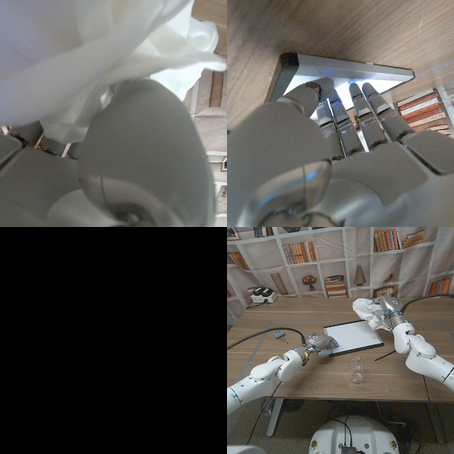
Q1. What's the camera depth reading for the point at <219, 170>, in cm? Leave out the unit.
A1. 76.0

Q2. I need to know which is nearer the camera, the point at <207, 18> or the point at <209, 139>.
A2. point at <207, 18>

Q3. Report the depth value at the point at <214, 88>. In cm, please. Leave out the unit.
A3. 68.2

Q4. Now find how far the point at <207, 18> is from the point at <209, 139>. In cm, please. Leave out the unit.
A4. 45.8

